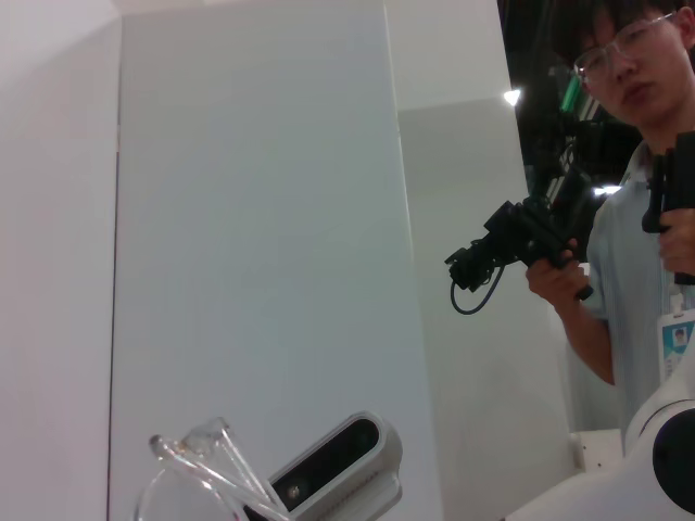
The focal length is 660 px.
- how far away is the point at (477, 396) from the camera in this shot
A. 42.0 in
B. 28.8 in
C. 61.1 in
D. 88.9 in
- C. 61.1 in
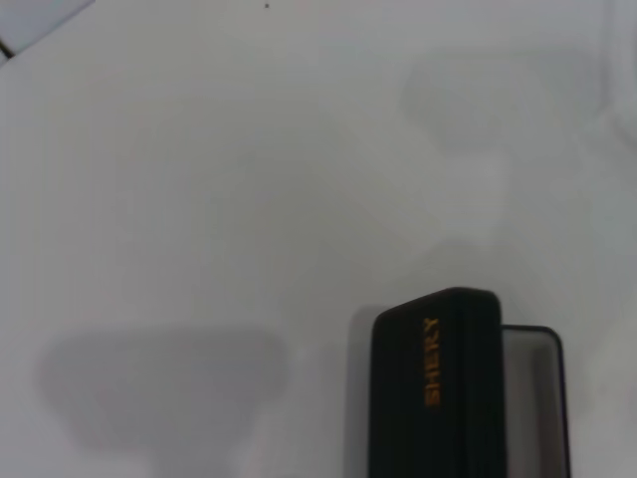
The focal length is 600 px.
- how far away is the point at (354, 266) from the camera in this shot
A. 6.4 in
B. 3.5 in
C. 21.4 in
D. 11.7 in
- D. 11.7 in
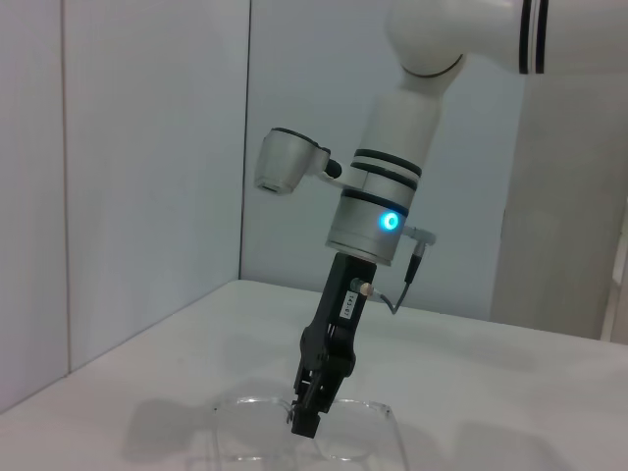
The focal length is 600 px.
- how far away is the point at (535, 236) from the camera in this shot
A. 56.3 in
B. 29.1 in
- A. 56.3 in
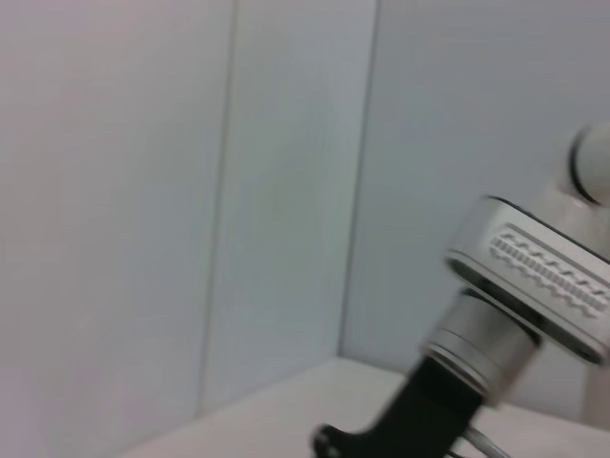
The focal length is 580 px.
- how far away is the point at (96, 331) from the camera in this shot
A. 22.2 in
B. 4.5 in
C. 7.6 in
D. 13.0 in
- A. 22.2 in
